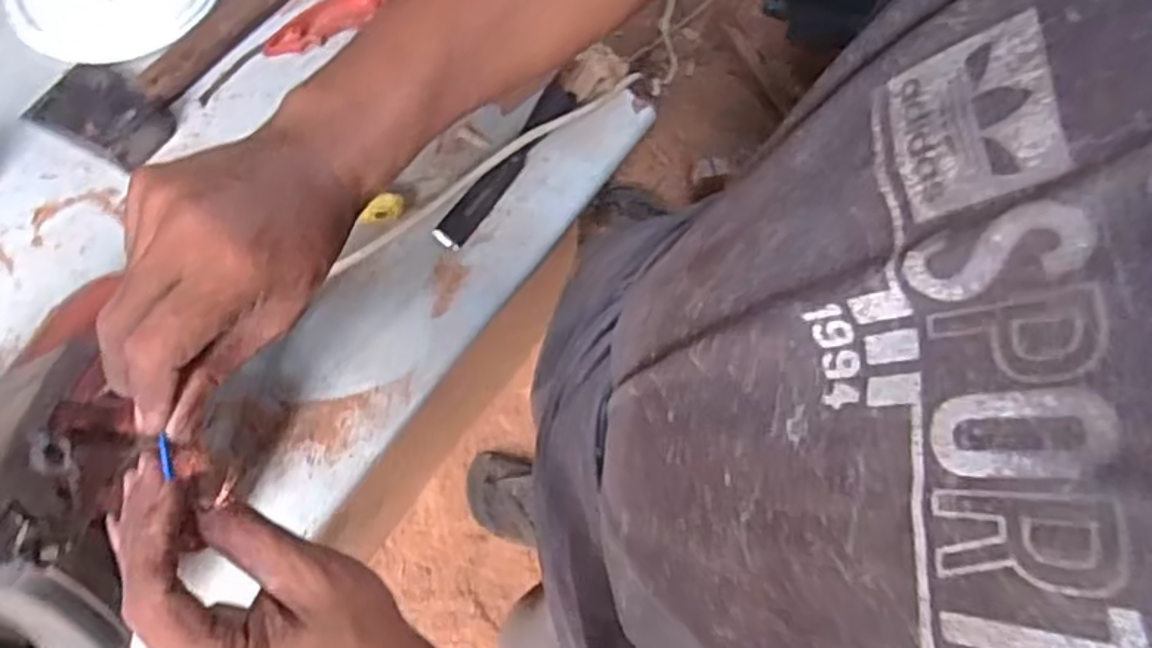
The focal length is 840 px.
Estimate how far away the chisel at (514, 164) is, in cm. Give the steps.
Opposite edges: (569, 89), (442, 246)
Real size ≈ 16.4 cm
Size in the image = √((569 − 442)² + (246 − 89)²) = 202 px
Distance = focal length × real size / size in the image = 840 × 16.4 / 202 = 68.2 cm
